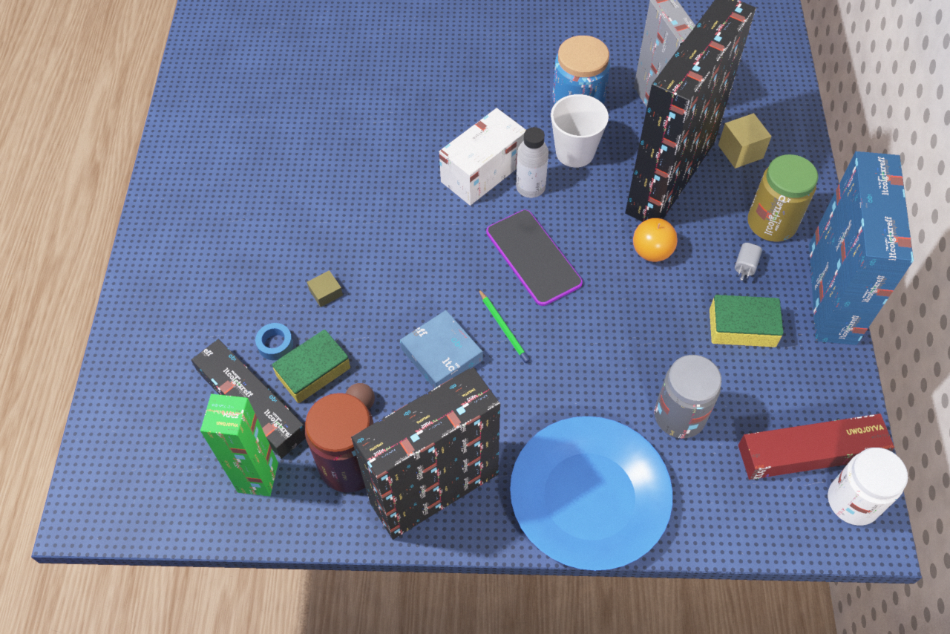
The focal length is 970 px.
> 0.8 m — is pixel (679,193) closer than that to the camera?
No
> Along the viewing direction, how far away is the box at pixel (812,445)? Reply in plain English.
The depth is 1.24 m.
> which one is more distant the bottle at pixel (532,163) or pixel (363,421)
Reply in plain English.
It would be the bottle at pixel (532,163).
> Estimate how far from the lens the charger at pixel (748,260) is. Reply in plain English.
1.40 m, roughly.
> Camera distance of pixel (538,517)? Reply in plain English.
Pixel (538,517) sits about 1.22 m away.
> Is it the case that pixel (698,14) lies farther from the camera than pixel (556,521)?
Yes
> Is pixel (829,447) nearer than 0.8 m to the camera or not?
No
